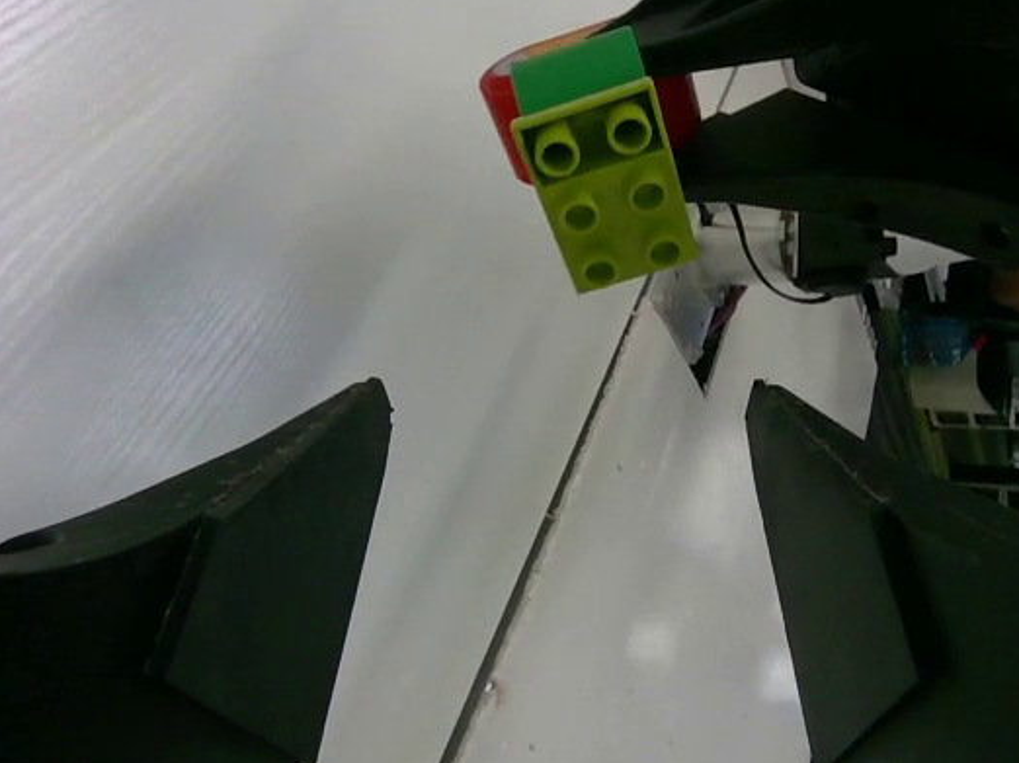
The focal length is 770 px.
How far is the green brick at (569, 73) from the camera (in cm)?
18.6
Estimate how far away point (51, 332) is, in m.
0.24
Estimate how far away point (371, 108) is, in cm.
36.2
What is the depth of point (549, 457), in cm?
47.1
